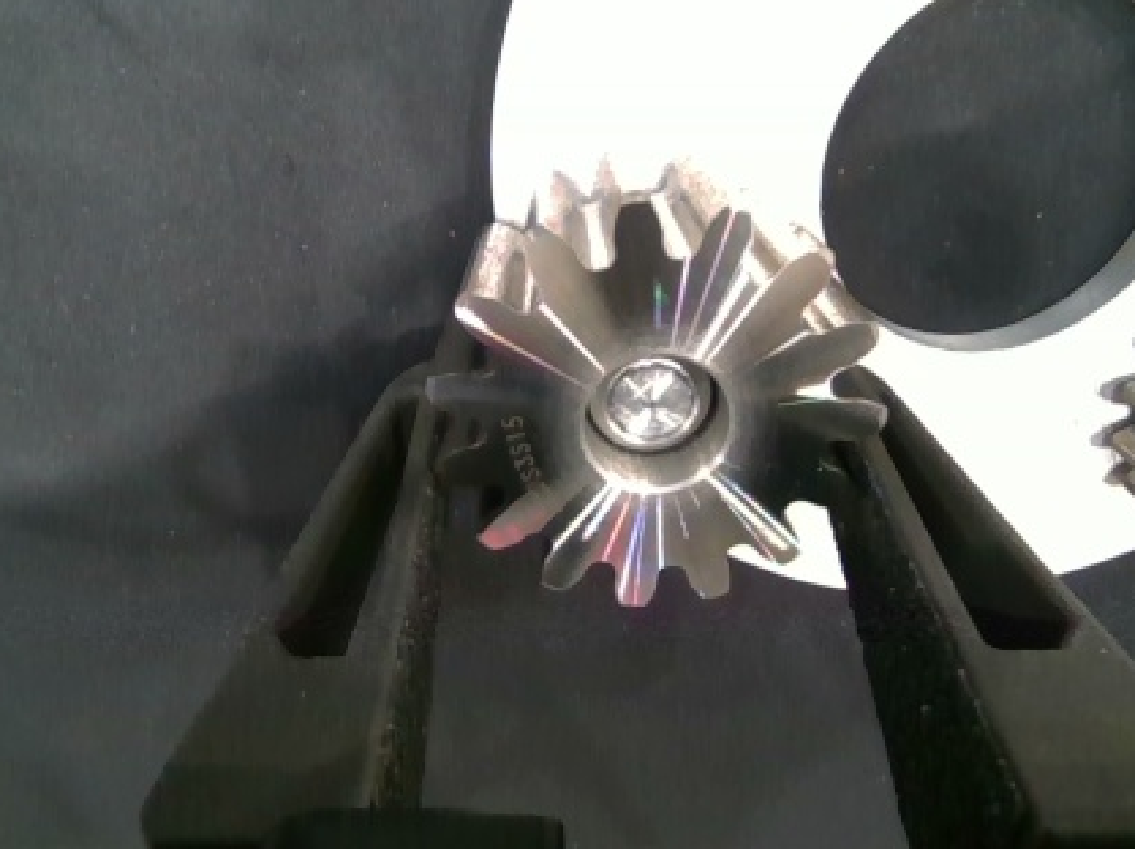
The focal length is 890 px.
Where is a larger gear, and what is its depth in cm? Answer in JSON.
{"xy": [660, 423], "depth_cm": 10.2}
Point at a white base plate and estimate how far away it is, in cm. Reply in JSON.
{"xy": [809, 99], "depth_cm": 11.4}
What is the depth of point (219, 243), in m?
0.125
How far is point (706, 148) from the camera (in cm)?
11.6
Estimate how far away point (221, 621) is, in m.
0.157
